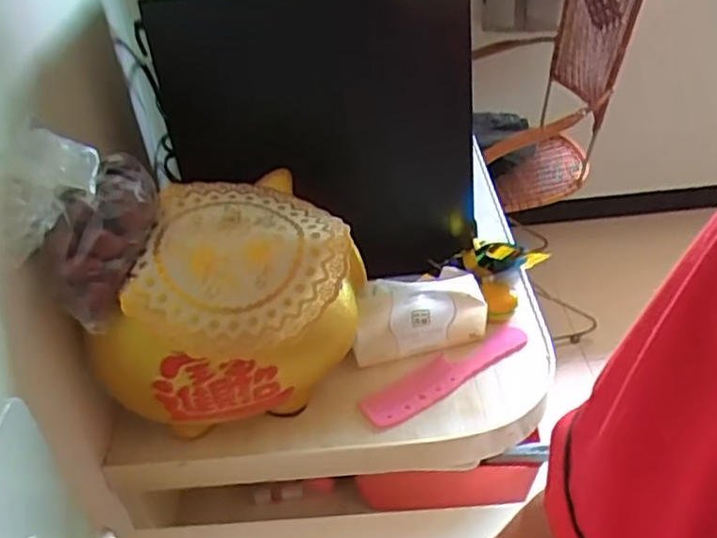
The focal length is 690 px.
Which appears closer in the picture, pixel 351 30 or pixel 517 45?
pixel 351 30

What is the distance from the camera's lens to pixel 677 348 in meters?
0.238

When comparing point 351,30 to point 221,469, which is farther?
point 351,30

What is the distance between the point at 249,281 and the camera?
0.562 metres

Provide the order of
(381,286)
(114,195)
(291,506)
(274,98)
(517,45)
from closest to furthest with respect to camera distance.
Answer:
1. (114,195)
2. (381,286)
3. (291,506)
4. (274,98)
5. (517,45)

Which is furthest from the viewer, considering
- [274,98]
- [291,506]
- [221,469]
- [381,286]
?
[274,98]

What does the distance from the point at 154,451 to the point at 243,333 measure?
0.578 ft

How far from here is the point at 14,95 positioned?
20.41 inches

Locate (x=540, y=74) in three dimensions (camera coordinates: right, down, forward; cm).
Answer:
(49.0, -52.5, 187.6)

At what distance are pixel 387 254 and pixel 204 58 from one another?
0.465m

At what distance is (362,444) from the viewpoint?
645 millimetres

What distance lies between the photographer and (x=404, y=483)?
0.741 m

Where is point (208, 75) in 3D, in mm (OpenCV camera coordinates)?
(-193, -251, 895)

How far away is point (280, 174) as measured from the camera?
2.152 feet

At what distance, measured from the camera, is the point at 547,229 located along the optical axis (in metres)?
2.210

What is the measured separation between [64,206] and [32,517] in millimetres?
223

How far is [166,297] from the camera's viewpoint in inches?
21.62

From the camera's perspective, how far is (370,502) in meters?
0.787

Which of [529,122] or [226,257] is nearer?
[226,257]

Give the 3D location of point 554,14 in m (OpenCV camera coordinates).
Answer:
(0.495, -0.643, 1.761)

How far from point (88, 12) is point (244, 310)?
1.253ft

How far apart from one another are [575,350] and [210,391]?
1465 mm

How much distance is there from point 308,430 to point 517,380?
8.43 inches
